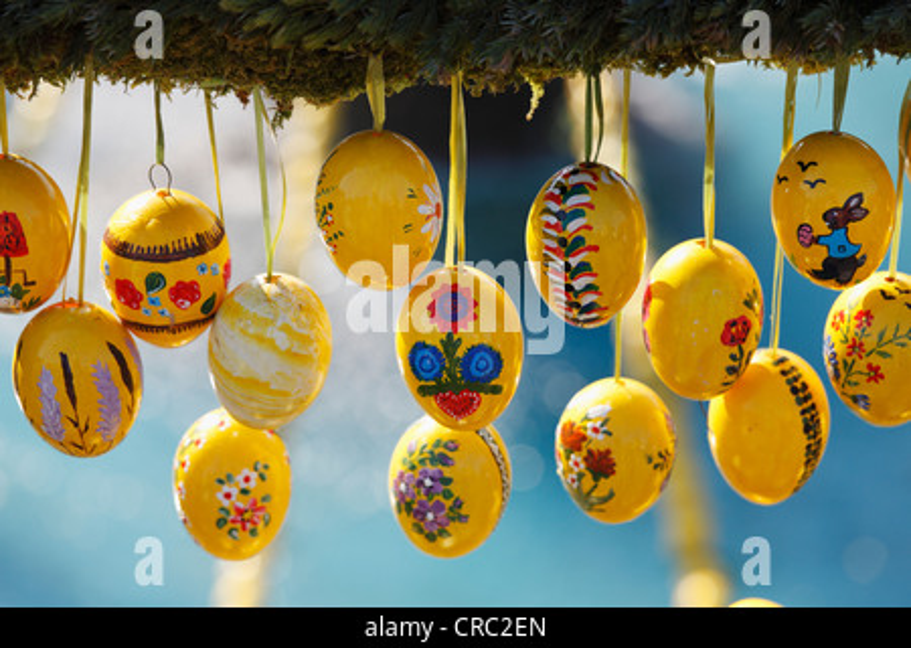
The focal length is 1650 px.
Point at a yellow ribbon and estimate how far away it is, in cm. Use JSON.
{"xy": [266, 183], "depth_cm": 61.5}
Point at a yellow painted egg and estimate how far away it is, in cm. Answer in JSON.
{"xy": [460, 347], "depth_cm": 58.4}
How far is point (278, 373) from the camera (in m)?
0.60
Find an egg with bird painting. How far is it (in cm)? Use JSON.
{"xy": [833, 209], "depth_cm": 56.6}
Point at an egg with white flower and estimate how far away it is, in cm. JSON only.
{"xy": [379, 209], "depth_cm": 57.5}
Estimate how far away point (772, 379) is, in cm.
63.9
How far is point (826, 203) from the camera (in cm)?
56.6
